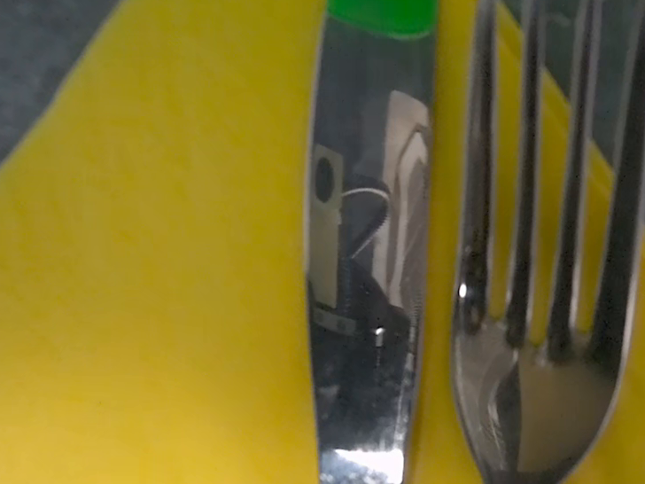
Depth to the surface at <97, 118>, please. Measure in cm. 9.8cm
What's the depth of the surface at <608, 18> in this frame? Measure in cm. 6.4cm
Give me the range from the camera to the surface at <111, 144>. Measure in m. 0.097m
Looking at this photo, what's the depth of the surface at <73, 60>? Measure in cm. 9.8cm
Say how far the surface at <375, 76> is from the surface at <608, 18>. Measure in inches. 1.1in
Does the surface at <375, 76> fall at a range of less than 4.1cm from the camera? no
